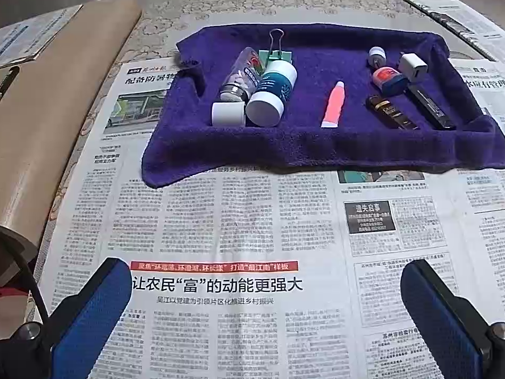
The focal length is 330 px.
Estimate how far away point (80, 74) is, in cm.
34.9
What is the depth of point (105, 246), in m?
0.245
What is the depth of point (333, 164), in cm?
29.5
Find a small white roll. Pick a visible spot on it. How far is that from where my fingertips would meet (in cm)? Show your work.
Where the fingertips would meet: at (265, 254), depth ≈ 13.1 cm
Small white roll: at (225, 113), depth ≈ 30.1 cm
Forward = object depth - fingertip depth = 30.1 - 13.1 = 17.0 cm
Right of the fingertips ≈ -3.8 cm
Down from the fingertips ≈ -8.8 cm
Distance = sqrt(forward^2 + right^2 + down^2) = sqrt(17.0^2 + (-3.8)^2 + (-8.8)^2) = 19.5 cm
